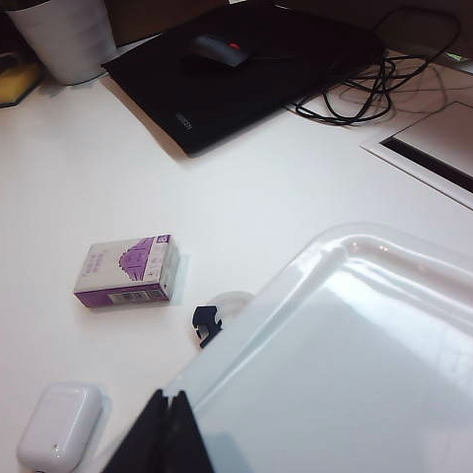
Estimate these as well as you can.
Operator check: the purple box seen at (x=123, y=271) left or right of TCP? left
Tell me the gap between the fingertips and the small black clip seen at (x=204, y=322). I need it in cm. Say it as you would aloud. twenty-two centimetres
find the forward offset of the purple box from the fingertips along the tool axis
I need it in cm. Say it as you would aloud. twenty-two centimetres
